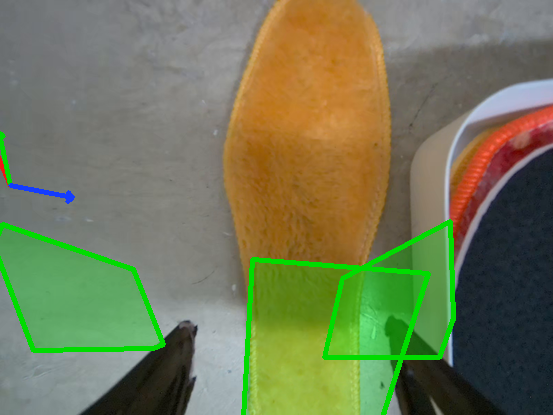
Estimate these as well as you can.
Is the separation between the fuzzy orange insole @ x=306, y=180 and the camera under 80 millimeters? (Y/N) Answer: N
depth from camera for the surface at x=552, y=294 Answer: 82 millimeters
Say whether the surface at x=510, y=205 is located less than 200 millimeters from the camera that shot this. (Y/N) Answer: Y
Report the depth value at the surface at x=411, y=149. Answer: 111 millimeters
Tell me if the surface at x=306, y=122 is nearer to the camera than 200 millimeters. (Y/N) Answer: Y
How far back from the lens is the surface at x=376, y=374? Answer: 126 millimeters
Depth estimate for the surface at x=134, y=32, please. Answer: 116 millimeters
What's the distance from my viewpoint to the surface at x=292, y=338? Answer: 122 millimeters
